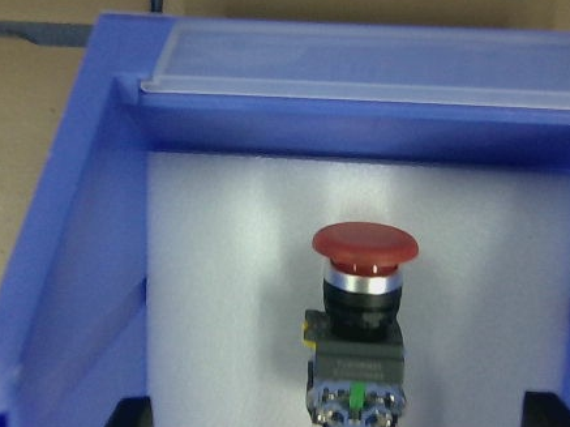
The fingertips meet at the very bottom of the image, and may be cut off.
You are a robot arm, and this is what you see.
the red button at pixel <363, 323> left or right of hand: right
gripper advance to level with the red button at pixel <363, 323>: 5 centimeters
